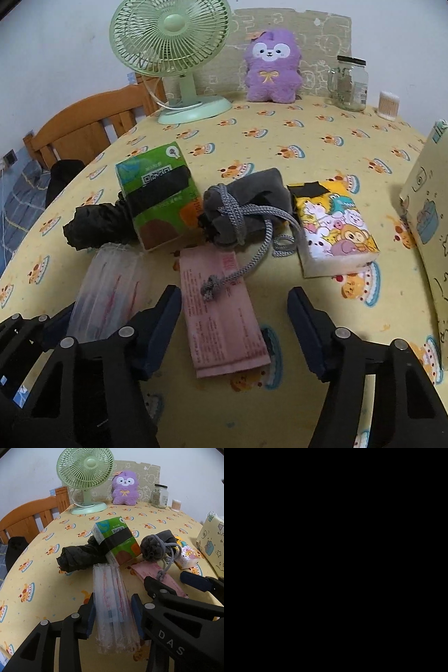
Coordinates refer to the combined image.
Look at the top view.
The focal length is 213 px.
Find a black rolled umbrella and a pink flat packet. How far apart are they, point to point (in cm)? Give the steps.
Black rolled umbrella: pixel (98, 224), depth: about 14.4 cm
Pink flat packet: pixel (226, 323), depth: about 10.9 cm
Offset across the image: about 11.9 cm
Depth offset = 14.4 - 10.9 = 3.5 cm
Straight-line distance = sqrt(offset across the image^2 + depth offset^2) = sqrt(11.9^2 + 3.5^2) = 12.4 cm
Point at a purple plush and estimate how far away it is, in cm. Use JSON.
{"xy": [272, 67], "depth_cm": 36.3}
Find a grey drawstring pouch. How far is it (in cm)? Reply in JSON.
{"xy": [246, 209], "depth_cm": 11.9}
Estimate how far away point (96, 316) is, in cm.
10.0
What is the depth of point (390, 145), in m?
0.256
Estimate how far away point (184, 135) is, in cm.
32.4
